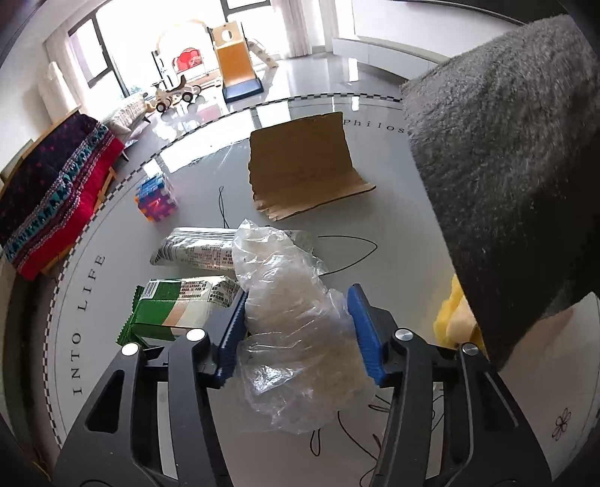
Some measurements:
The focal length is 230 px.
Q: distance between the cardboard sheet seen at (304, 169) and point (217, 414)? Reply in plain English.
The cardboard sheet seen at (304, 169) and point (217, 414) sit about 224 mm from each other.
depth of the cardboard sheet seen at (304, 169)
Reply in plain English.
Measured from the camera, the cardboard sheet seen at (304, 169) is 223 mm away.
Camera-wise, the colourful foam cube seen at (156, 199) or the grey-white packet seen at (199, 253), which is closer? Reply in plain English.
Of the colourful foam cube seen at (156, 199) and the grey-white packet seen at (199, 253), nearest the camera position is the grey-white packet.
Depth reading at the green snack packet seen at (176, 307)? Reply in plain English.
The green snack packet seen at (176, 307) is at a depth of 113 mm.
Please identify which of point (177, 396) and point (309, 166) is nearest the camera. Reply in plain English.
Between point (309, 166) and point (177, 396), the nearer to the camera turns out to be point (177, 396).
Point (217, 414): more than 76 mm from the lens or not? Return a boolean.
True
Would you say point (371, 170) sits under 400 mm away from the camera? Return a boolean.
True
